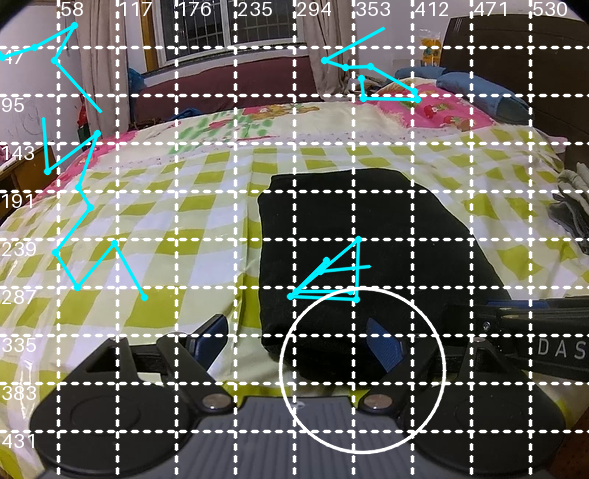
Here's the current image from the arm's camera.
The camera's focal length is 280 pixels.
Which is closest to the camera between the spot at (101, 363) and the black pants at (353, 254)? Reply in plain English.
Between the spot at (101, 363) and the black pants at (353, 254), the one that comes first in depth is the spot at (101, 363).
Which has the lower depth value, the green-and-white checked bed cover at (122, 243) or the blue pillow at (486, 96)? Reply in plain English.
Of the two, the green-and-white checked bed cover at (122, 243) and the blue pillow at (486, 96), the one nearest the camera is the green-and-white checked bed cover.
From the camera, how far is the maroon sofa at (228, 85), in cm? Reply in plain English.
The distance between the camera and the maroon sofa at (228, 85) comes out to 182.1 centimeters.
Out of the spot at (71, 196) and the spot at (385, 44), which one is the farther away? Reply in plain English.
Of the spot at (71, 196) and the spot at (385, 44), the one farther from the camera is the spot at (385, 44).
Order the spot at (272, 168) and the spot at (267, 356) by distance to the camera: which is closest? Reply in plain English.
Between the spot at (272, 168) and the spot at (267, 356), the one closer to the camera is the spot at (267, 356).
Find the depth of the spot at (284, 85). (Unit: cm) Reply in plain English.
The distance between the lens and the spot at (284, 85) is 184.8 centimeters.
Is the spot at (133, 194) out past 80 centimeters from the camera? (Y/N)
N
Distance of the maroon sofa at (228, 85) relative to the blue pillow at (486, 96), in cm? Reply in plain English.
In the real scene, the blue pillow at (486, 96) and the maroon sofa at (228, 85) are separated by 187.7 centimeters, point to point.
